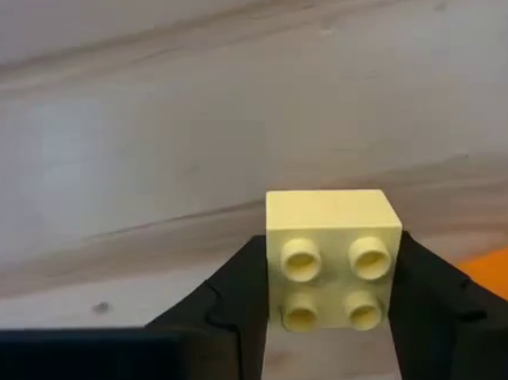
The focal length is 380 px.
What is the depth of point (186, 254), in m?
0.126
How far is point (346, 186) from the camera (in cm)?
11.9
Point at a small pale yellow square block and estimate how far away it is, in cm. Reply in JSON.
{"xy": [333, 228], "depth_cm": 8.5}
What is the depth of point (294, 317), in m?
0.094
